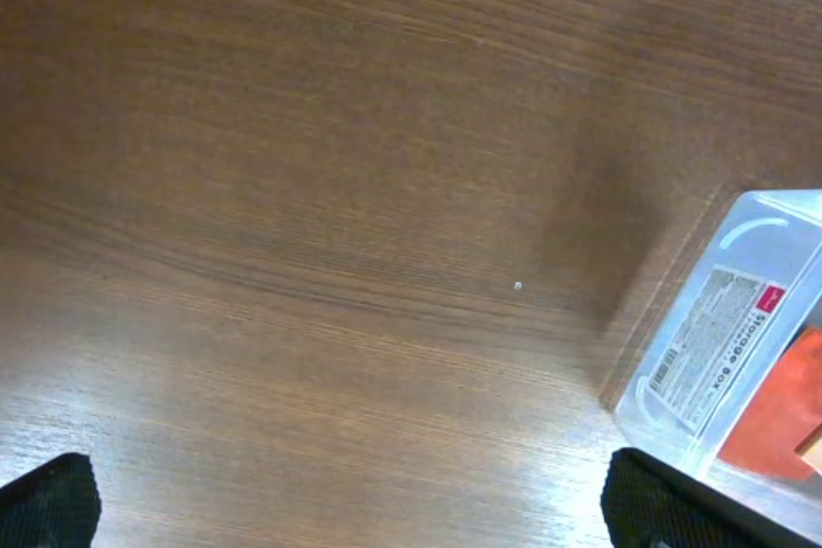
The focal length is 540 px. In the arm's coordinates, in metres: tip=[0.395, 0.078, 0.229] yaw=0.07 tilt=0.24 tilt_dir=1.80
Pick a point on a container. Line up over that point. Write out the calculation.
Container: at (784, 278)
Where the gripper would land: (369, 260)
Gap right in the image: about 0.190 m
Gap up in the image: about 0.009 m, after correcting for the viewing angle (in raw pixels, the point is below the landing spot)
Image right, in the arm's axes = (cos(yaw), sin(yaw)) = (cos(0.07), sin(0.07)) = (0.998, 0.070)
Image up, in the arm's axes = (-sin(yaw), cos(yaw)) = (-0.070, 0.998)
Move = gap right * image right + gap up * image up = 0.190 * (0.998, 0.070) + 0.009 * (-0.070, 0.998) = (0.189, 0.022) m
Goal = tip + move = (0.395, 0.078) + (0.189, 0.022) = (0.584, 0.100) m
Length of the move = sqrt(0.189^2 + 0.022^2) = 0.190 m
Lined up already (within 0.02 m)? 0.190 >= 0.02, so no
